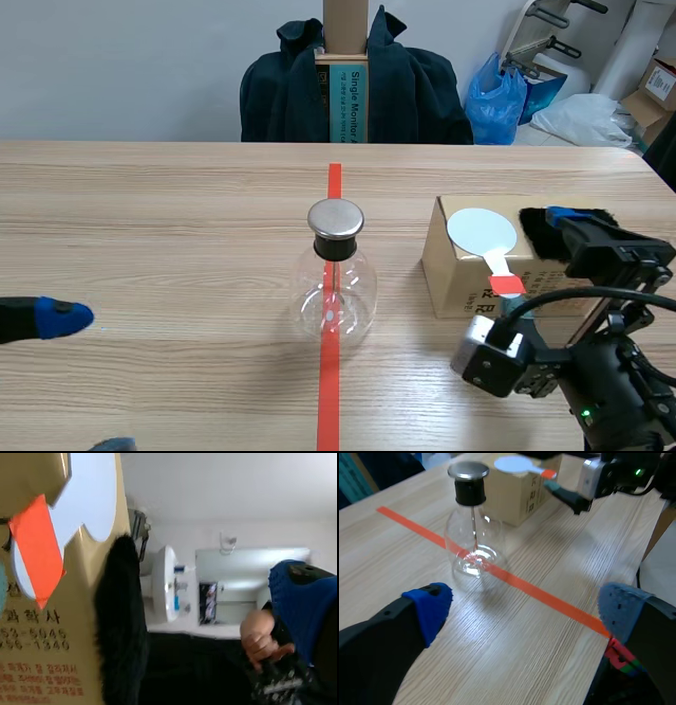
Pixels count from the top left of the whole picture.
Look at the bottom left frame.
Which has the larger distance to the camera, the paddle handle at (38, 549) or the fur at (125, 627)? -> fur
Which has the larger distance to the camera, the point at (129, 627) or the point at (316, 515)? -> point at (316, 515)
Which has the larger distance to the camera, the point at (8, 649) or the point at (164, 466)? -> point at (164, 466)
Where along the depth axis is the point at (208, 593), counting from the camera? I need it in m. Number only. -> 2.71
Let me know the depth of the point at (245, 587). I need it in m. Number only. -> 2.78
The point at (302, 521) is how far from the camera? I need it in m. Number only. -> 2.50
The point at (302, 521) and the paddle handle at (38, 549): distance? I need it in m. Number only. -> 2.68
